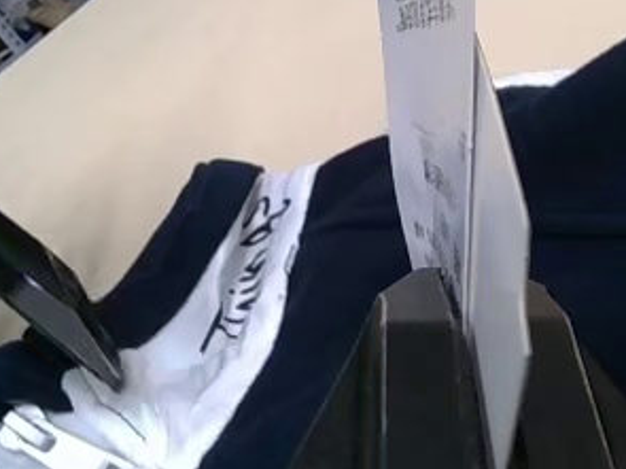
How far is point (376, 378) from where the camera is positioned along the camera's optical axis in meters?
0.072

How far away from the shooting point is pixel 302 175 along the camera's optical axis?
23.7cm

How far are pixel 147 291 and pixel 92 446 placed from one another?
6.0cm

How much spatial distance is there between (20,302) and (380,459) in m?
0.183

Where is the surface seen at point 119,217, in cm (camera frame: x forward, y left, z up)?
(35.5, 8.0, 0.7)

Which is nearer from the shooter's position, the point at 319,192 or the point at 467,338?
the point at 467,338

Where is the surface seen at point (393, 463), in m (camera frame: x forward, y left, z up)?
(0.063, -0.006, -0.017)

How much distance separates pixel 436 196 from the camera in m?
0.095

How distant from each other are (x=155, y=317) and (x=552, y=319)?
178mm

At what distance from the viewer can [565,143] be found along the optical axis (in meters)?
0.185

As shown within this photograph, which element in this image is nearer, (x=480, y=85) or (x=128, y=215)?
(x=480, y=85)

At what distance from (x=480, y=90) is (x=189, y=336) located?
16.1 cm

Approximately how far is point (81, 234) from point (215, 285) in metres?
0.151

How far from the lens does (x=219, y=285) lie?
229 mm

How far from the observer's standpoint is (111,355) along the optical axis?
0.737 ft

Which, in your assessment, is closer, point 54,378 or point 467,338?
point 467,338

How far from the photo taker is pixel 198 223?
256 millimetres

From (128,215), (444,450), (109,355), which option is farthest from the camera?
(128,215)

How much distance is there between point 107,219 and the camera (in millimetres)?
360

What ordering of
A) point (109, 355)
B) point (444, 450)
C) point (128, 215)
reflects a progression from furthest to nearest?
point (128, 215)
point (109, 355)
point (444, 450)

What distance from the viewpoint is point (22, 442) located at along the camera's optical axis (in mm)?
210

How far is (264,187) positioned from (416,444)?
0.612ft

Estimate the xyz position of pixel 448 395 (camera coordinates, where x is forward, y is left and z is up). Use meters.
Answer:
(0.069, -0.011, -0.013)
